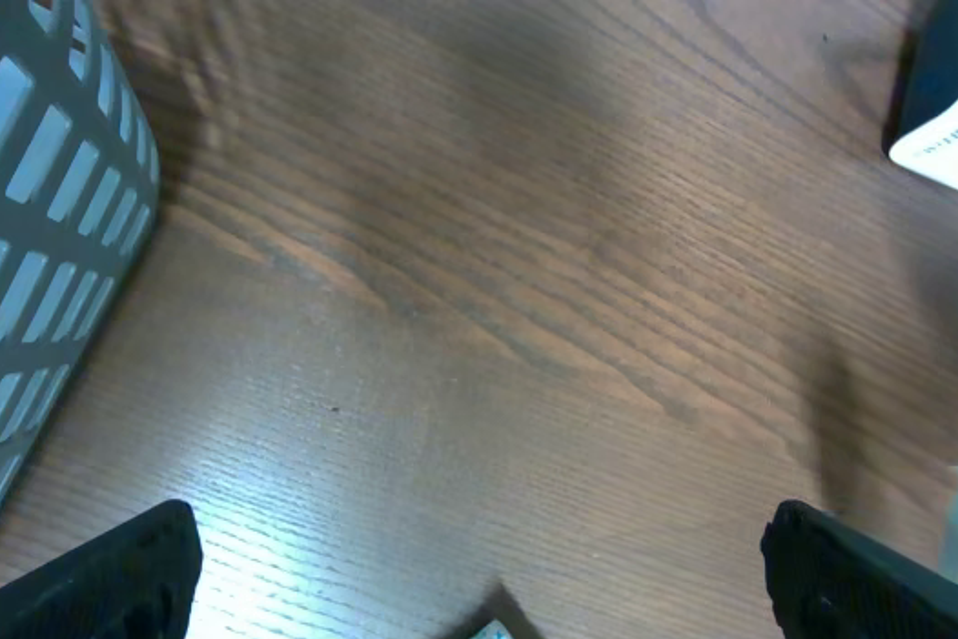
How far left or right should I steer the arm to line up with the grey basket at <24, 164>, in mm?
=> 103 left
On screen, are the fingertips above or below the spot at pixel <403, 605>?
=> above
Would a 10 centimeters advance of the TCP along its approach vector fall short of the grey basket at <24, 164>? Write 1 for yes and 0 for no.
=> 0
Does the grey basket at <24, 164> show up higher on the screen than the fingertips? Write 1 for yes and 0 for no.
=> 1
